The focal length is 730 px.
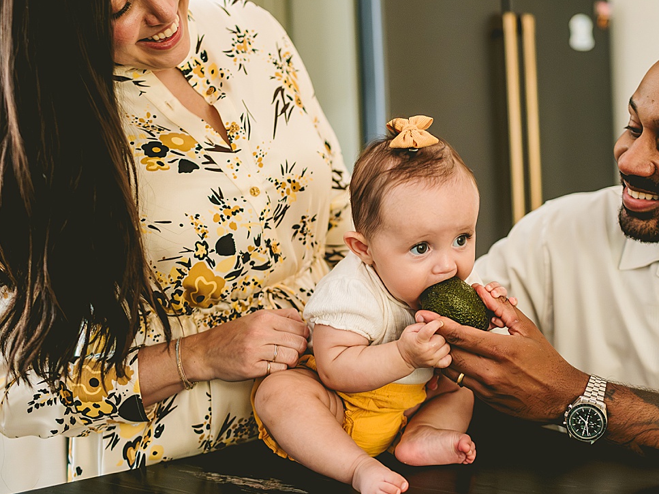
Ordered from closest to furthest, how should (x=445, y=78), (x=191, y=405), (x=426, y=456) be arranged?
1. (x=426, y=456)
2. (x=191, y=405)
3. (x=445, y=78)

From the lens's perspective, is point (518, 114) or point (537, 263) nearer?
point (537, 263)

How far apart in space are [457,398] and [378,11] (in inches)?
74.2

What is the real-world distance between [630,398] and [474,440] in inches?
9.9

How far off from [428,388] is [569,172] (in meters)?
2.32

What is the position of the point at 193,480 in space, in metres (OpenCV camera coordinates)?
(-0.18, 0.32, 1.04)

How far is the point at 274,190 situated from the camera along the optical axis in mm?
1344

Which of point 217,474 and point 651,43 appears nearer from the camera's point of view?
point 217,474

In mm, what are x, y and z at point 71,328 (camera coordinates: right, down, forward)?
(-375, 118, 1114)

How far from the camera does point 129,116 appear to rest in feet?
4.10

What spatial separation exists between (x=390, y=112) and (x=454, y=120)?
0.32 m

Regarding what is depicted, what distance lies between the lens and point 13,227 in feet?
3.55

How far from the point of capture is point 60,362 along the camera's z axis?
1.14 meters

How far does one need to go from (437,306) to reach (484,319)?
86mm

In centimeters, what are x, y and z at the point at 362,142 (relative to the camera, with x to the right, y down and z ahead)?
(13, -41, 285)

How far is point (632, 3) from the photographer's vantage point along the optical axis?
3.33 meters

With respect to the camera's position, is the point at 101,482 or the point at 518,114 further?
the point at 518,114

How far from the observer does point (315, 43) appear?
9.88 ft

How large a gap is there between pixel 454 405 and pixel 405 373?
0.16 m

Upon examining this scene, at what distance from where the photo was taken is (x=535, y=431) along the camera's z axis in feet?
3.78

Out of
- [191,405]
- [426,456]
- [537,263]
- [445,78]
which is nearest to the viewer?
[426,456]

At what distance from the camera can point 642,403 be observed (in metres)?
1.11

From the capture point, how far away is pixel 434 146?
113cm
